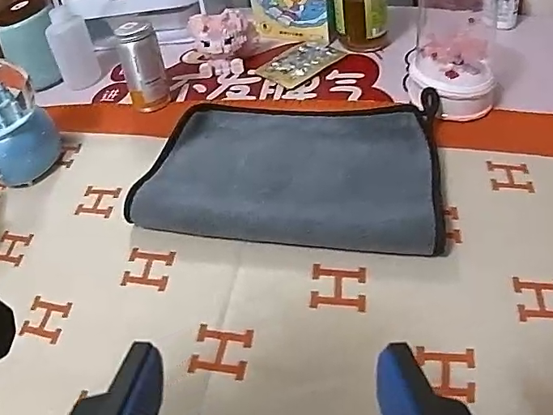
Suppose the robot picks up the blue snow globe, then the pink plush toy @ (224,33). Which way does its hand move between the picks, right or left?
right
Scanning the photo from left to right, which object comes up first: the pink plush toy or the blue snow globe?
the blue snow globe
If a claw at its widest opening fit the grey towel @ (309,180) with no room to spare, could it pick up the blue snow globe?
yes
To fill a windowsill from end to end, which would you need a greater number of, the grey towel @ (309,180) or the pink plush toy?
the pink plush toy
